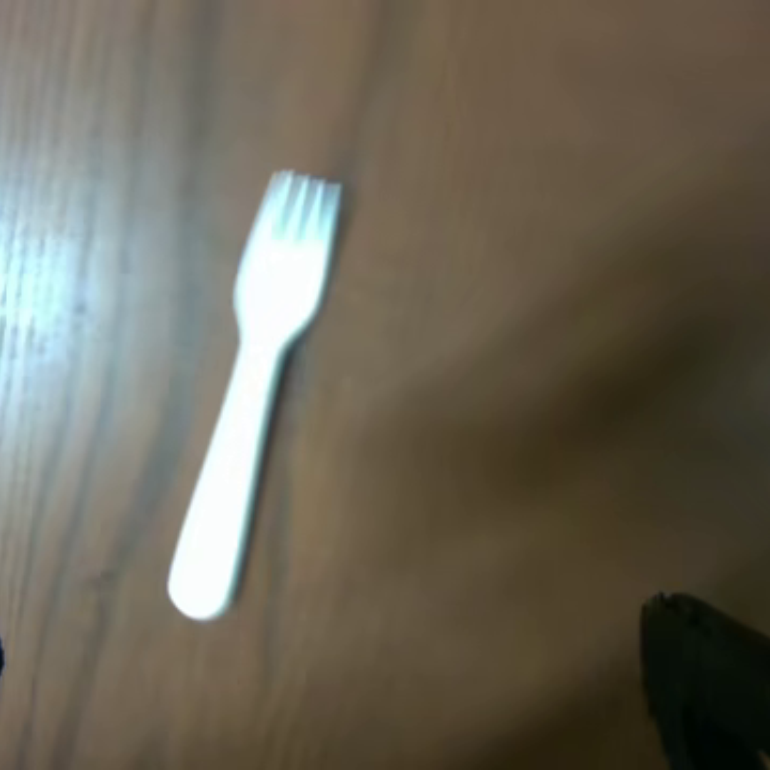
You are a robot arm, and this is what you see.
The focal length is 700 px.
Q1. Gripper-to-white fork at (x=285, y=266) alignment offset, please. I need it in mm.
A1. left by 8 mm, then up by 4 mm

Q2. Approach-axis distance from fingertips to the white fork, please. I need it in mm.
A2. 162 mm

